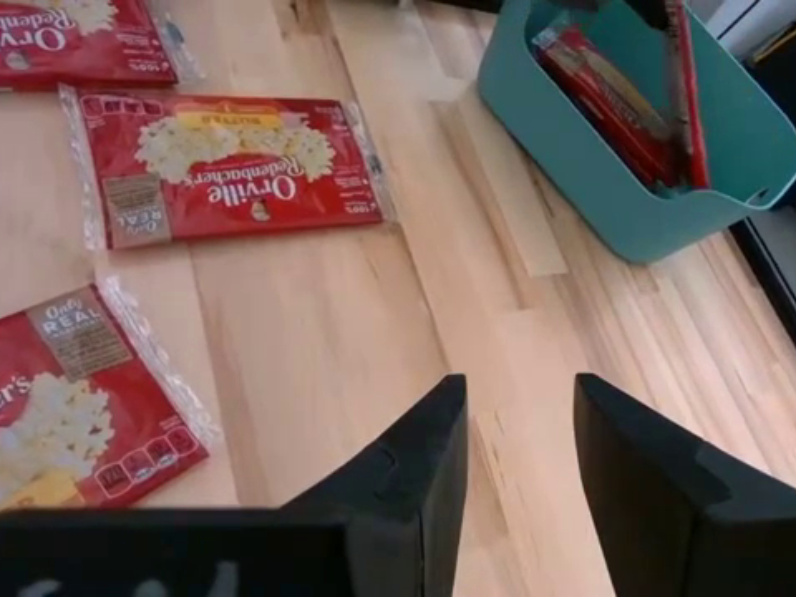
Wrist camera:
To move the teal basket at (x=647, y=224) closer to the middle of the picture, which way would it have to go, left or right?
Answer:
left
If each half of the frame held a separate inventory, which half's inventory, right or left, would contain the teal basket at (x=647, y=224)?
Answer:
right
